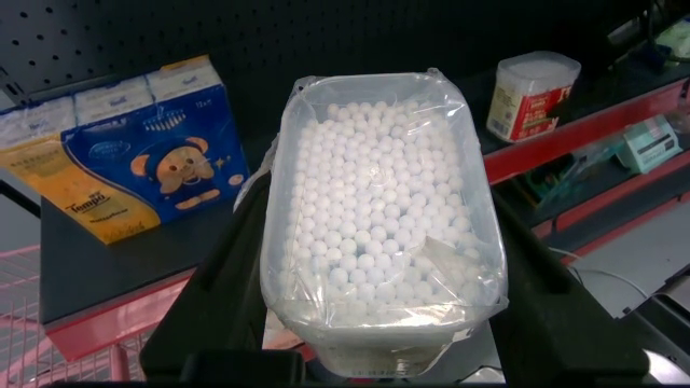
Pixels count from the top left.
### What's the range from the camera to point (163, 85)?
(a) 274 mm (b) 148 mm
a

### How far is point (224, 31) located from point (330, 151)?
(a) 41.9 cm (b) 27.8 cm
a

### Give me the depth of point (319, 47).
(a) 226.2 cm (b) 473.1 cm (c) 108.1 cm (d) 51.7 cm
d

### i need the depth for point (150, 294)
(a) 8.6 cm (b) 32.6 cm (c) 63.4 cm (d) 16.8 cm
b

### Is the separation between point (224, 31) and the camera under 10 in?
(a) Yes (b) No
b

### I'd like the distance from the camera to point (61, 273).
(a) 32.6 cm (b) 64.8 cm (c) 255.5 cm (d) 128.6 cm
a

